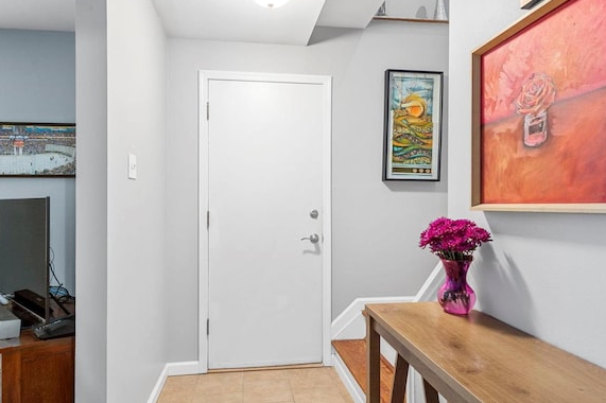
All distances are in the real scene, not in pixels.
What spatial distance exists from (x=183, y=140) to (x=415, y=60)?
70.3 inches

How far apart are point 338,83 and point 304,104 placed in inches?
11.8

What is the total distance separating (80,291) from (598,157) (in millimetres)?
1724

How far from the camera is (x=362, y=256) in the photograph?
2829mm

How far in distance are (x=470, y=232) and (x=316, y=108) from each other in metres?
1.76

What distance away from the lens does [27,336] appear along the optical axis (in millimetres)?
1689

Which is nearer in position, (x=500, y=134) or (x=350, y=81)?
(x=500, y=134)

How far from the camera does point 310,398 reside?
2.32 metres

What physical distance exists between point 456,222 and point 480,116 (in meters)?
0.37

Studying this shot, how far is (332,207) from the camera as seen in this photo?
278 centimetres

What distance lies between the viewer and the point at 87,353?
4.99 feet

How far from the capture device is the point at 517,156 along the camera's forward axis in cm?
113

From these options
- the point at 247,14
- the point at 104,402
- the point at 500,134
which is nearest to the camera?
the point at 500,134

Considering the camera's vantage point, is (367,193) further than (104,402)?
Yes

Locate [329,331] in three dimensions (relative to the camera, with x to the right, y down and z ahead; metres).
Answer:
(0.19, 0.92, 2.75)

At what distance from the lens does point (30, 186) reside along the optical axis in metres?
2.57

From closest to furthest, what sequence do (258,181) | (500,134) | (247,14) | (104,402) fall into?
(500,134) → (104,402) → (247,14) → (258,181)

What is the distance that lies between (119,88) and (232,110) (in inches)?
42.8

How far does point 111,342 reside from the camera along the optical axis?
62.2 inches

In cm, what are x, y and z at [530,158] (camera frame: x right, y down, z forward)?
(63, -12, 108)

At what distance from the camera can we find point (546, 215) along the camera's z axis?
3.43ft

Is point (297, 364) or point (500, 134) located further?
point (297, 364)

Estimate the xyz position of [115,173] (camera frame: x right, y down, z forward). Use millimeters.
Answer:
(-787, -118, 1591)
